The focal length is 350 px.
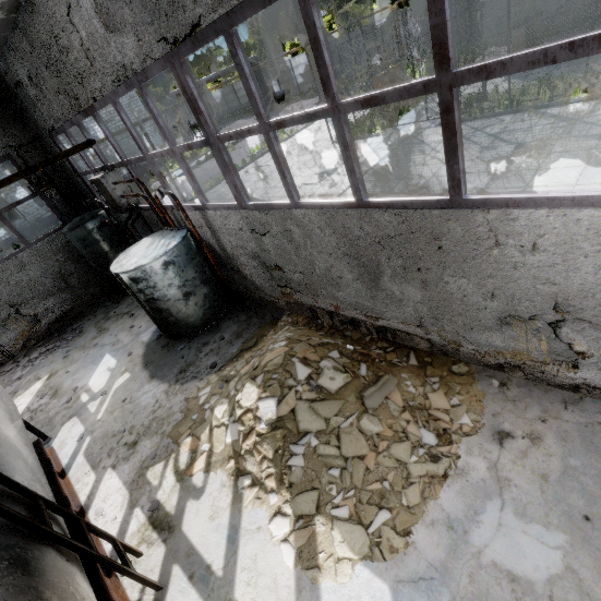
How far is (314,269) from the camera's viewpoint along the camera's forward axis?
20.9 feet

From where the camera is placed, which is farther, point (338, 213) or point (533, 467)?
point (338, 213)

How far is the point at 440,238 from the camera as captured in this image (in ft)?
13.9

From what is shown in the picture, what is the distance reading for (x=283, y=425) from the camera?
4.95 metres

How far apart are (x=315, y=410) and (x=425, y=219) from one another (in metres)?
2.98

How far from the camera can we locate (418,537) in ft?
12.4

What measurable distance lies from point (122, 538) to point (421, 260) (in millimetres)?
5900

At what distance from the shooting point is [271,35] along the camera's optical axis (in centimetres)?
4549

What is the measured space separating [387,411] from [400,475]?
0.87 m

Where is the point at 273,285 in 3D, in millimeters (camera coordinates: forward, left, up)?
(7782, 595, 328)

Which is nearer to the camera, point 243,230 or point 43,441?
point 243,230

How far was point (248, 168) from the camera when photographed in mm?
22034

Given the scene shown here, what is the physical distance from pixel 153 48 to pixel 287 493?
21.9 ft

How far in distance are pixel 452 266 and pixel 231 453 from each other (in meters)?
4.26

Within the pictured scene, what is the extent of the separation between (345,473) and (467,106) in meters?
16.7

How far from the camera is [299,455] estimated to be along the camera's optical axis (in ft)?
15.5

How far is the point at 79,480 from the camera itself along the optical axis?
636cm

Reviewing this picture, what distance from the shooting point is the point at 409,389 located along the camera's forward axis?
5.15 metres

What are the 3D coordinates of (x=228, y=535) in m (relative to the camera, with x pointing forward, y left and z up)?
(4.58, 0.96, -3.14)

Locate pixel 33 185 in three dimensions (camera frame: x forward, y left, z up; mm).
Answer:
(11583, 8595, 3670)

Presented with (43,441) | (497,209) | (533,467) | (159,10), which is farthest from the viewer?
(43,441)

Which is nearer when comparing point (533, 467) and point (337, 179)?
point (533, 467)

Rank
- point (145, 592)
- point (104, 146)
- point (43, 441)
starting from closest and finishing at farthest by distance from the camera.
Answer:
point (145, 592), point (43, 441), point (104, 146)
